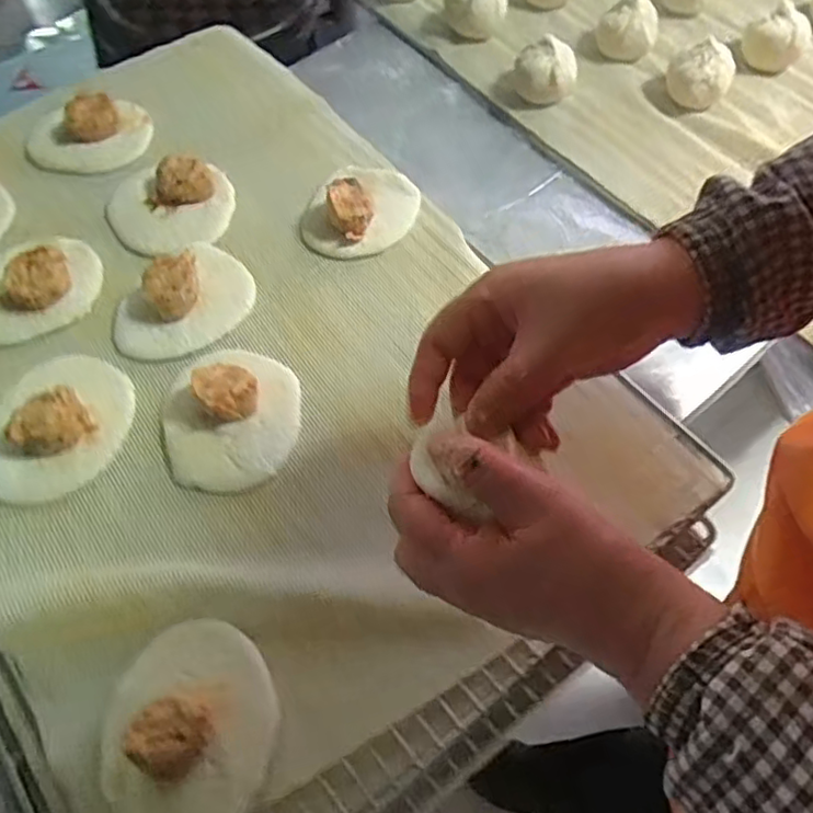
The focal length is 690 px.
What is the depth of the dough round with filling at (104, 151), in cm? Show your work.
Edge pixels: (32, 130), (152, 141)
Actual size ≈ 9.8 cm
Size in pixels = √((152 - 32)² + (141 - 130)²) = 121 px
Distance = focal length × actual size / size in pixels = 690 × 9.8 / 121 = 55.9 cm
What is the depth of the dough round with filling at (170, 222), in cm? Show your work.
Edge pixels: (105, 208), (236, 208)
Actual size ≈ 9.8 cm
Size in pixels = 236 - 105 = 131 px
Distance = focal length × actual size / size in pixels = 690 × 9.8 / 131 = 51.6 cm
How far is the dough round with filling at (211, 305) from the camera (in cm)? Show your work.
Edge pixels: (118, 351), (245, 266)
Actual size ≈ 10.5 cm
Size in pixels = √((245 - 118)² + (351 - 266)²) = 153 px
Distance = focal length × actual size / size in pixels = 690 × 10.5 / 153 = 47.4 cm
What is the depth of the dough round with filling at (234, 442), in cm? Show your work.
Edge pixels: (231, 349), (231, 493)
Actual size ≈ 9.0 cm
Size in pixels = 493 - 349 = 144 px
Distance = focal length × actual size / size in pixels = 690 × 9.0 / 144 = 43.1 cm
